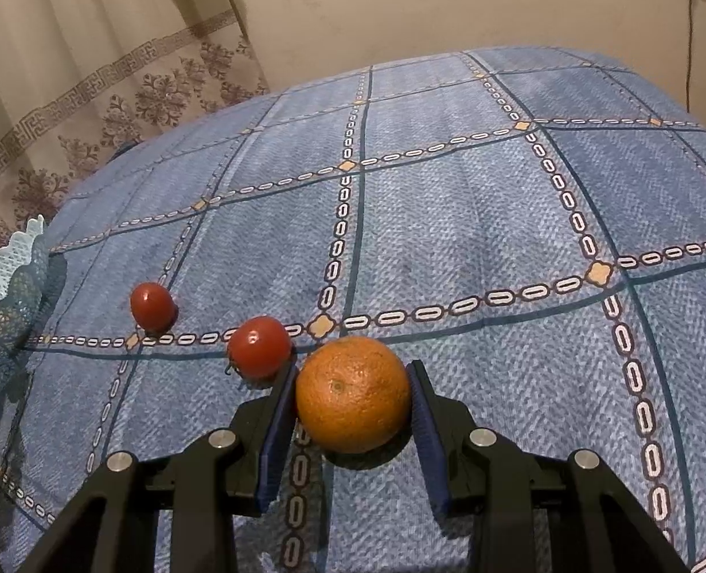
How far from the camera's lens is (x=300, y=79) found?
3.243 ft

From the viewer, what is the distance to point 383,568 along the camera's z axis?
0.285 ft

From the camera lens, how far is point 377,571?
87mm

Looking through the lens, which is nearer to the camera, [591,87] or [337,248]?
[337,248]

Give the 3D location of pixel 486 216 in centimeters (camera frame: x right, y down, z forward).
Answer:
(6.8, -3.6, 16.8)

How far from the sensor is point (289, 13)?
81.9 centimetres

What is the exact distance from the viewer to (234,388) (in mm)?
149

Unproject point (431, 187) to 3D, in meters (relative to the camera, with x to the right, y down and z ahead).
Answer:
(0.047, -0.059, 0.200)

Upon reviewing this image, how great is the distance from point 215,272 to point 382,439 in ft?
0.496

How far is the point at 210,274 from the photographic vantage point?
0.676 ft

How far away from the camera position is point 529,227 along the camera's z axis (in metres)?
0.157

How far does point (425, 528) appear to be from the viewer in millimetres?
93

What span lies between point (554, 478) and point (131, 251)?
1.028 feet

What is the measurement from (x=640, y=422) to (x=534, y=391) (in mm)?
44

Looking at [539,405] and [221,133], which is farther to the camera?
[221,133]

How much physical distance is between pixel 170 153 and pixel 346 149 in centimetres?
26.1

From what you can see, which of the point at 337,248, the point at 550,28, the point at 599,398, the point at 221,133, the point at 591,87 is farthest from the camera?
the point at 550,28

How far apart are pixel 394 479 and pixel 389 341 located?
57mm

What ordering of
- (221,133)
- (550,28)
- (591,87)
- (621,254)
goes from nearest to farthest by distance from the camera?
1. (621,254)
2. (591,87)
3. (221,133)
4. (550,28)

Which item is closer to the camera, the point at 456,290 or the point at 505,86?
the point at 456,290

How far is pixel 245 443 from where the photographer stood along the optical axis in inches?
3.07

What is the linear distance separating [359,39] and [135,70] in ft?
2.121

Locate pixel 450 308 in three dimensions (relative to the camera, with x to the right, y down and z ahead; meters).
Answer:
(0.041, 0.009, 0.145)
